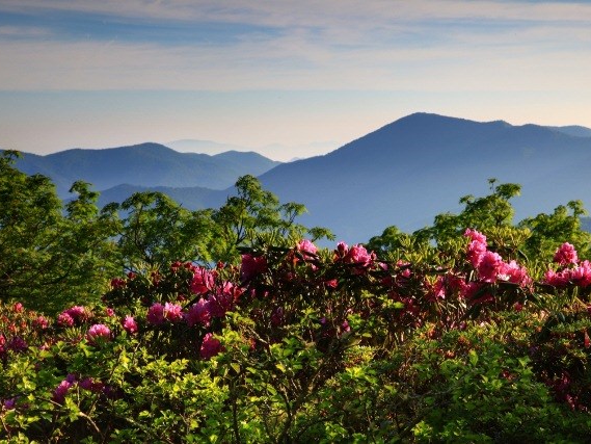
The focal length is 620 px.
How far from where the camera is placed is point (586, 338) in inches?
165

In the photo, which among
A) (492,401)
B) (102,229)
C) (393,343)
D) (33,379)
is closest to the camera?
(492,401)

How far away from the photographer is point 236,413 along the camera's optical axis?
13.1 ft

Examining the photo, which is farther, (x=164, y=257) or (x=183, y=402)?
(x=164, y=257)

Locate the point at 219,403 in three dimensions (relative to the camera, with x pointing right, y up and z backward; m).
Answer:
(-0.48, -1.15, -3.94)

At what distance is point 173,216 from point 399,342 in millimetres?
19118

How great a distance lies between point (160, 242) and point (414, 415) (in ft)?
67.7

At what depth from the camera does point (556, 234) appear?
21.3 meters

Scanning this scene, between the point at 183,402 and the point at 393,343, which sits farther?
the point at 393,343

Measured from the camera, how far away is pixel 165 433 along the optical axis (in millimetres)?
4211

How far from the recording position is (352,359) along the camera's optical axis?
5.01 metres

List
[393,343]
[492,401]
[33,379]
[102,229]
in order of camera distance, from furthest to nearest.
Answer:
1. [102,229]
2. [393,343]
3. [33,379]
4. [492,401]

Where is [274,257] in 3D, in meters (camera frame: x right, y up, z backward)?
(-0.16, -0.28, -4.86)

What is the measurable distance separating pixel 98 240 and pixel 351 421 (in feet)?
61.3

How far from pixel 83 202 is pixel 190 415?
74.8 feet

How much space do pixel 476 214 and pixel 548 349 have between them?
61.4 feet

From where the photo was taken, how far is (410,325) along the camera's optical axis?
215 inches

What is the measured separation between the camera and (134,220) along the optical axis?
24.1 meters

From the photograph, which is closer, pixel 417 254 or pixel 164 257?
pixel 417 254

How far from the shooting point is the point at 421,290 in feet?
17.1

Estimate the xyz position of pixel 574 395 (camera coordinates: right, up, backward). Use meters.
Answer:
(1.95, -1.21, -4.31)

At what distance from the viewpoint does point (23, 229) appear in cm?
2206

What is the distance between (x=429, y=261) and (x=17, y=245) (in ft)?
64.8
